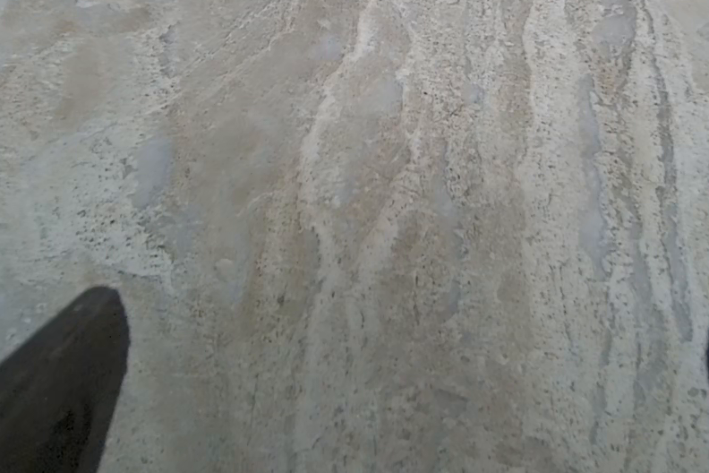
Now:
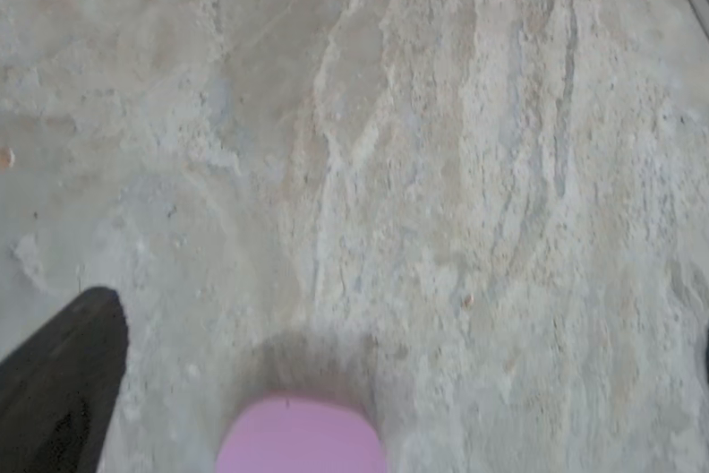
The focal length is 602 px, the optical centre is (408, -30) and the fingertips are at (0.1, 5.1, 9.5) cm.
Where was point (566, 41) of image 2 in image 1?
[655, 109]
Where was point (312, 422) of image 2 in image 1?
out of view
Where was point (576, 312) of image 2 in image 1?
out of view
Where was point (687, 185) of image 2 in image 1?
out of view
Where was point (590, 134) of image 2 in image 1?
out of view
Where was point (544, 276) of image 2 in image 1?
out of view
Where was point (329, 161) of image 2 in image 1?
[321, 273]
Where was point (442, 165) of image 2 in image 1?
[499, 283]
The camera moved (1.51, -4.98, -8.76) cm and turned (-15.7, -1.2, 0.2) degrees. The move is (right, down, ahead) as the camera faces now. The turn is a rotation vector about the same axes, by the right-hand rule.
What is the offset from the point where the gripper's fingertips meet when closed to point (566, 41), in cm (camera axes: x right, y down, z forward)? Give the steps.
In image 1: (655, 109)
Lens distortion: small
With the camera's turn undone = (655, 109) rotated by (15.7, 1.2, -0.2) degrees = (664, -59)
Parallax in y = -59 - 41 = -100 px
Pixels from centre = -59 - (-30) = -29 px
Depth = (focal length × move down - pixels from centre × move ahead) / parallax = (602 × (-4.98) - (-29) × (-8.76)) / (-100) = (-2997.96 - 254.04) / (-100) = -3252 / (-100) = 32.5 cm
Right of the camera ≈ 8.5 cm
Down from the camera ≈ 3.6 cm
Offset = (right, down, depth) - fingertips = (8.5, 3.6, 32.5) - (0.1, 5.1, 9.5) = (8.4, -1.5, 23.0) cm
If I closed now, would that point be between the fingertips? no
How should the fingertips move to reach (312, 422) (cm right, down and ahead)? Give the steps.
In image 1: out of view, so can't triangulate
Depth by eye ≈ 23.4 cm
Right of the camera ≈ -3.7 cm
Down from the camera ≈ 16.3 cm
Offset = (right, down, depth) - fingertips = (-3.7, 16.3, 23.4) - (0.1, 5.1, 9.5) = (-3.8, 11.2, 13.9) cm
If I closed now, would that point be between the fingertips? no
